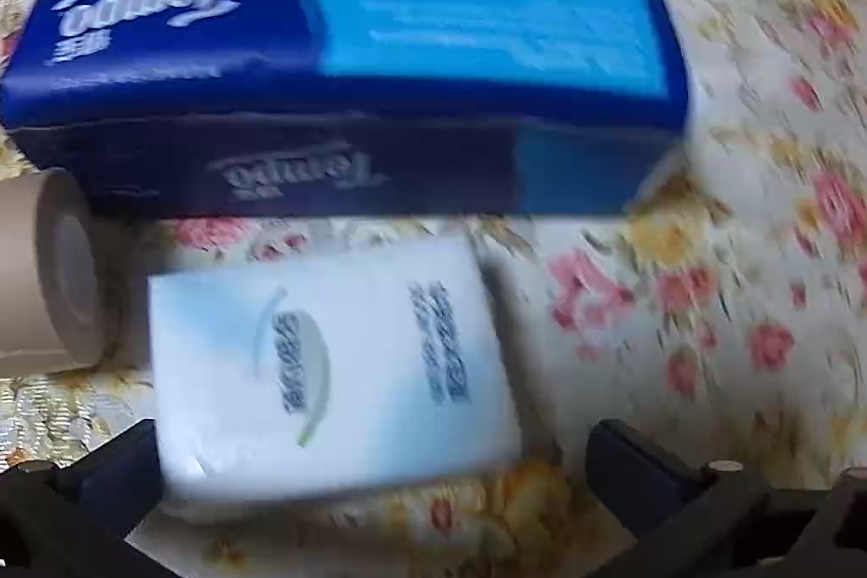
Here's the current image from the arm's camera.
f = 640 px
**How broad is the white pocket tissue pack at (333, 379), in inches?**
around 1.9 inches

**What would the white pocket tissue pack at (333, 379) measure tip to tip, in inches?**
around 2.8 inches

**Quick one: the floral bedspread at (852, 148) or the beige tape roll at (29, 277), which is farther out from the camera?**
the floral bedspread

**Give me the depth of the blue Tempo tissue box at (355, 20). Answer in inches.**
around 4.7 inches

